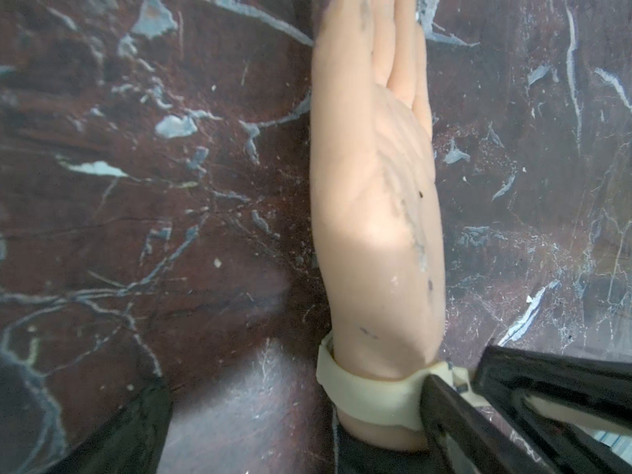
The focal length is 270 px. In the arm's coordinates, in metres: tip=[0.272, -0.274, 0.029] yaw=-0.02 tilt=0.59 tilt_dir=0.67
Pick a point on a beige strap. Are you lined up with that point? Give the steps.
Beige strap: at (382, 402)
Going straight down, the gripper lands at: (267, 355)
Offset right in the picture ≈ 0.027 m
Offset up in the picture ≈ -0.004 m
Picture right, in the arm's axes = (cos(yaw), sin(yaw)) = (cos(-0.02), sin(-0.02)) = (1.000, -0.020)
Picture up, in the arm's axes = (-sin(yaw), cos(yaw)) = (0.020, 1.000)
Move = offset right × picture right + offset up × picture up = 0.027 × (1.000, -0.020) + (-0.004) × (0.020, 1.000) = (0.027, -0.005) m
New position = tip + move = (0.272, -0.274) + (0.027, -0.005) = (0.299, -0.279) m
Length of the move = √(0.027² + (-0.005)²) = 0.027 m
Lined up (within 0.02 m)? 0.027 ≥ 0.02, so no
